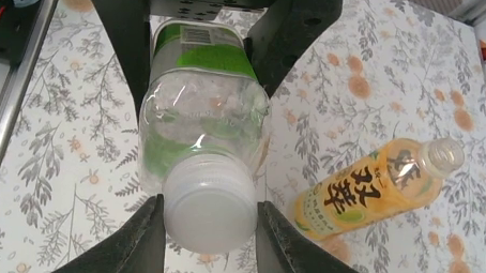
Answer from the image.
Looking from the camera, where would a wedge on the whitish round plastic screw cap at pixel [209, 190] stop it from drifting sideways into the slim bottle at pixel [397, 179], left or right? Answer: right
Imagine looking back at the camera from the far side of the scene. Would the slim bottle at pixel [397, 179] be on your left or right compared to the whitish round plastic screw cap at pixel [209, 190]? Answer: left
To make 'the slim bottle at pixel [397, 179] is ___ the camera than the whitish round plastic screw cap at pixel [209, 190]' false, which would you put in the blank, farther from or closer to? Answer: closer to
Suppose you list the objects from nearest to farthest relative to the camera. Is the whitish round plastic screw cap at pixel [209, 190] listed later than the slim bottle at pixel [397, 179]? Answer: no
